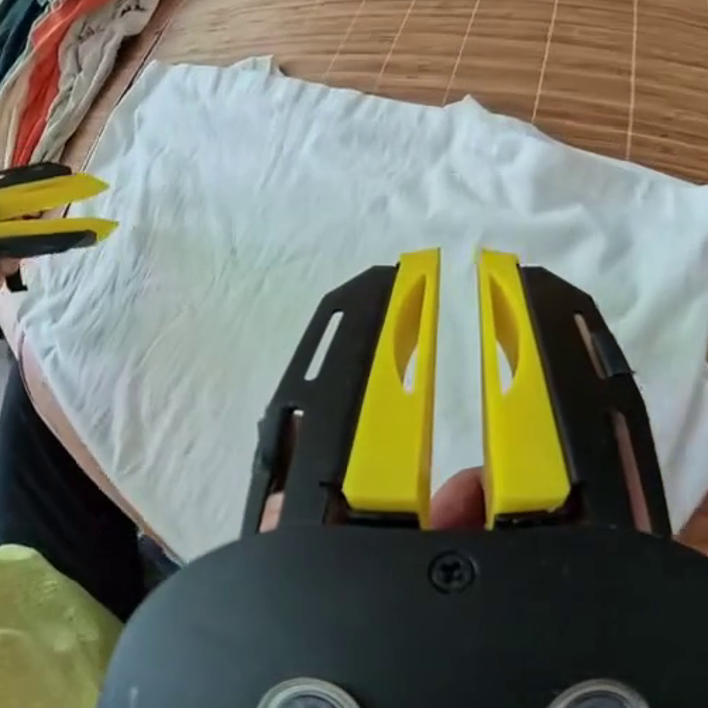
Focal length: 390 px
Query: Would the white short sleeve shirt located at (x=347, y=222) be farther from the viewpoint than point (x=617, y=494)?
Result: yes
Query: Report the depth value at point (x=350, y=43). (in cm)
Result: 31.4cm
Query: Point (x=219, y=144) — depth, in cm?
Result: 33.6cm
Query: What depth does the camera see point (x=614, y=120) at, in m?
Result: 0.209m
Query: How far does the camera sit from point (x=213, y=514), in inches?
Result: 11.4in
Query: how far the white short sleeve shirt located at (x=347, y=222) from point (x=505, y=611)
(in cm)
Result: 26.8cm
